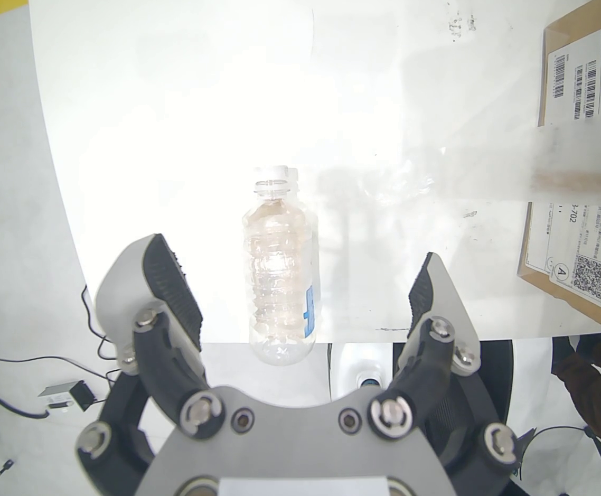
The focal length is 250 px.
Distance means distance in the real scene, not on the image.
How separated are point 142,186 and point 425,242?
298 mm

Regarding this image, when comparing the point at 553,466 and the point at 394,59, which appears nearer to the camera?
the point at 394,59

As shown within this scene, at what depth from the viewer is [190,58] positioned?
0.221 m

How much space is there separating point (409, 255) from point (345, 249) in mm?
66

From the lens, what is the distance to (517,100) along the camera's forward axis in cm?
21.6

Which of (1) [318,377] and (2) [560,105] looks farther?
(1) [318,377]

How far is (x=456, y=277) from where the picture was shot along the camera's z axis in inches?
10.47

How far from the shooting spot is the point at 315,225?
0.257m

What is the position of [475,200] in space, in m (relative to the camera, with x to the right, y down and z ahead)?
(0.172, -0.046, 0.243)

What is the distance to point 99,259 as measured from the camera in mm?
281

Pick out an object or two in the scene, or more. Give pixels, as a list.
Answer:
- empty clear plastic bottle [283,272]
- box wall [589,236]

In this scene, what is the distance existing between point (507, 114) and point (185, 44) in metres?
0.304

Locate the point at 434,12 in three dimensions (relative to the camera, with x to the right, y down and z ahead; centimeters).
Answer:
(11.7, -20.4, 20.2)

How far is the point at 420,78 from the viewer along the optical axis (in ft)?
0.711

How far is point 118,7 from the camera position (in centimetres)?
21.0

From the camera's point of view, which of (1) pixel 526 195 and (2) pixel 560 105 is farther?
(1) pixel 526 195

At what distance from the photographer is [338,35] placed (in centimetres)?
21.1

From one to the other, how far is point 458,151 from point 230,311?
28.8 centimetres
